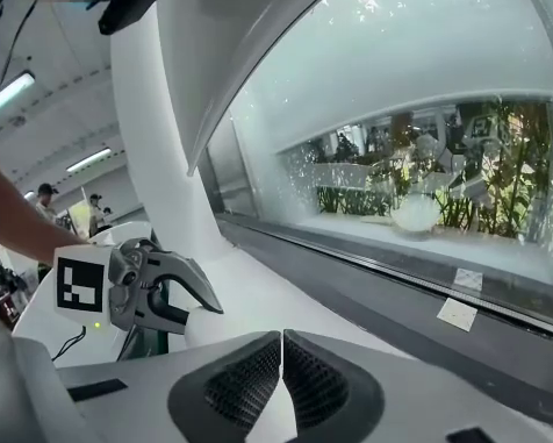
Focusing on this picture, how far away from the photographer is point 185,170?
0.569m

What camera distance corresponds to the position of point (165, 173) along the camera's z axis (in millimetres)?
549

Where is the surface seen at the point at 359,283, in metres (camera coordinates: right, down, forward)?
(0.123, 0.089, 0.233)

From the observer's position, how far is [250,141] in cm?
84.3

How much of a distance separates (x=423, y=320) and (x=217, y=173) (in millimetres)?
1370

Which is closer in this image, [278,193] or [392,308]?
[392,308]

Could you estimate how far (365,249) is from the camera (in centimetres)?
31.5

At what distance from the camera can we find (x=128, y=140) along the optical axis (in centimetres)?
48.3

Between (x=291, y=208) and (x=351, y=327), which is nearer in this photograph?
(x=351, y=327)

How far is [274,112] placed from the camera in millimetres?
677

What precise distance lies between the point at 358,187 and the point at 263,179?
1.476 feet

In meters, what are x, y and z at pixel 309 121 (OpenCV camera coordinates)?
(0.110, -0.343, 0.562)

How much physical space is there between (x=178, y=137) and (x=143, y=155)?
0.135 meters

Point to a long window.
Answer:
[430, 164]

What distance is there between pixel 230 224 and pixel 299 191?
384mm

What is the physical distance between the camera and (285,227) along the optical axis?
60.6cm

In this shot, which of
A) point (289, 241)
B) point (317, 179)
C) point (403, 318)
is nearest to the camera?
point (403, 318)

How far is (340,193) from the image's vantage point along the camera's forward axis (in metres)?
0.716
